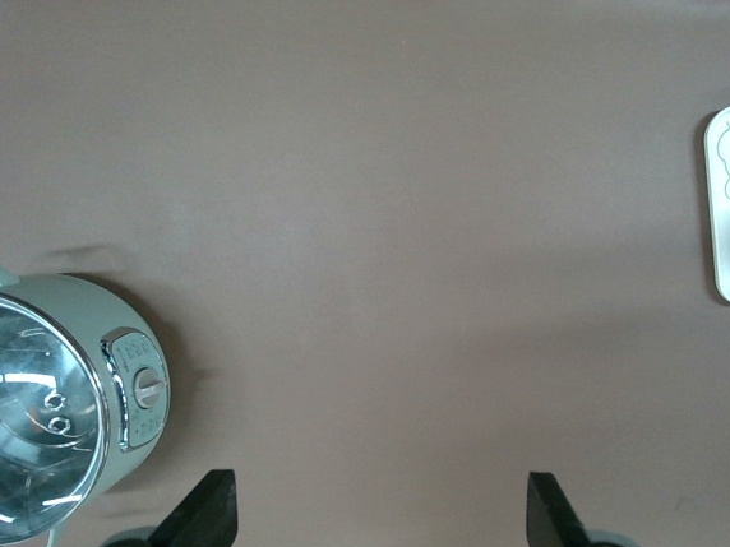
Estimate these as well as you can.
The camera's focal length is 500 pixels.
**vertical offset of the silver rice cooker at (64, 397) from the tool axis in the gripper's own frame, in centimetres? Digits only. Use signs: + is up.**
-4.5

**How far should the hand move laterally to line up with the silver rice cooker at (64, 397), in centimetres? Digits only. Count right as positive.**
-32.0

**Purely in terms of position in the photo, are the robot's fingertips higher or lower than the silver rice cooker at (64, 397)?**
lower

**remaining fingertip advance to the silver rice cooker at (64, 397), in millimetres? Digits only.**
297

